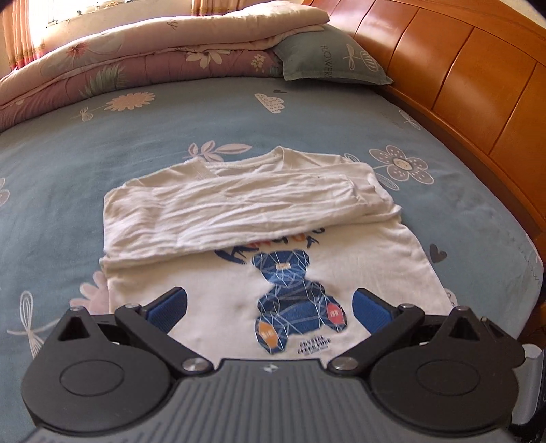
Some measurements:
closest to lens, point [414, 330] or point [316, 44] = point [414, 330]
measured distance point [113, 155] to point [362, 103] = 74.5 centimetres
larger camera distance point [232, 272] or point [362, 103] = point [362, 103]
point [113, 155] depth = 40.5 centimetres
